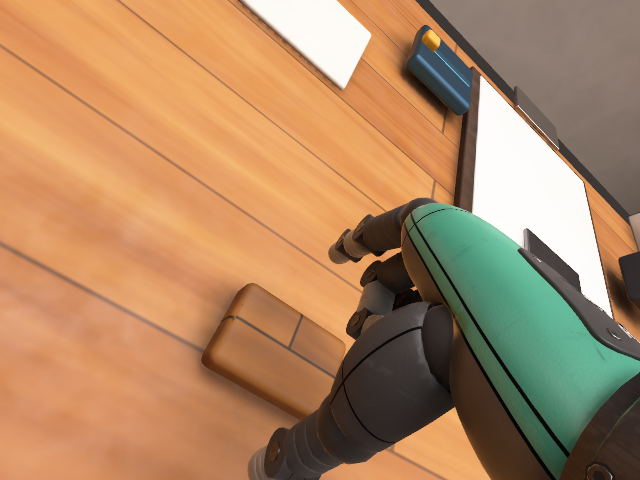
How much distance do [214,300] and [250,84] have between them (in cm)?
22.2

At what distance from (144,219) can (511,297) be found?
9.30 inches

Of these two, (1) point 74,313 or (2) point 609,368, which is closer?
(2) point 609,368

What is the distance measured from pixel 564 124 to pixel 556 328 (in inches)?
167.55

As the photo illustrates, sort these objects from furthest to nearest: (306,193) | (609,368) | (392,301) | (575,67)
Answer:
(575,67) → (306,193) → (392,301) → (609,368)

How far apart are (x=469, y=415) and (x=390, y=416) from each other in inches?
1.02

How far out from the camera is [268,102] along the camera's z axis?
14.55 inches

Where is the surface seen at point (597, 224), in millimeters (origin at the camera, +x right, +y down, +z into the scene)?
(600, -34, 805)

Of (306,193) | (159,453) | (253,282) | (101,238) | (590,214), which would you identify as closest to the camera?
(159,453)

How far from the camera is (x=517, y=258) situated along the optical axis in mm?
99

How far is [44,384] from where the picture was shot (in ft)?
0.625

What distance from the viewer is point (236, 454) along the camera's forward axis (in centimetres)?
22.8

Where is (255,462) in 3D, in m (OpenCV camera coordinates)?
(-0.026, 0.088, 0.148)

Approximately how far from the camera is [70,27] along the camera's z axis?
279 mm

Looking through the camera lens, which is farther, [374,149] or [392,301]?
[374,149]

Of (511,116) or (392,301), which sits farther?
(511,116)

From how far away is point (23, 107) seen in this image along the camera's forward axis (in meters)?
0.238

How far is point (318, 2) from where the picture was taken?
1.602 feet

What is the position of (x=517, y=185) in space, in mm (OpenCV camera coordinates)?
(315, -87, 595)

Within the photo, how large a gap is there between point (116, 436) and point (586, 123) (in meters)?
4.310

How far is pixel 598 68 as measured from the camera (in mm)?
3097

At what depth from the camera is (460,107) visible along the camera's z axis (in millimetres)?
563

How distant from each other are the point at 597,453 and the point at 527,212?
1.952 ft
